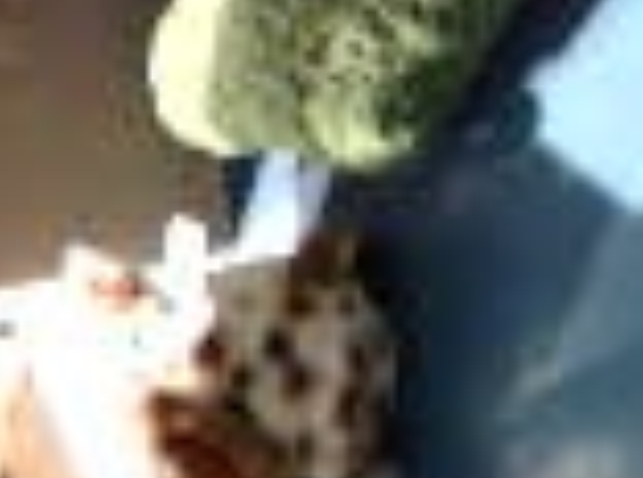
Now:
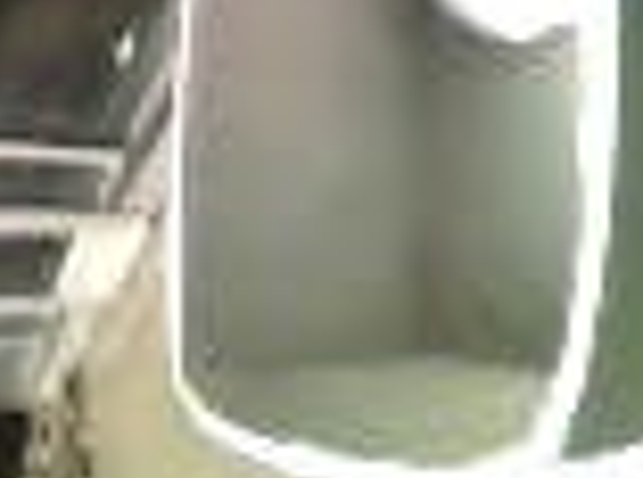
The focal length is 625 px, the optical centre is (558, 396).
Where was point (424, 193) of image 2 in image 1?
hidden
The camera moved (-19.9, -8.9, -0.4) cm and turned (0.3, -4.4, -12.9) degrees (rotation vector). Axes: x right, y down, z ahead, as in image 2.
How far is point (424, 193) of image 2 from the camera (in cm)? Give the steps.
Match in image 1: hidden, so can't triangulate
Estimated depth ≈ 36.2 cm
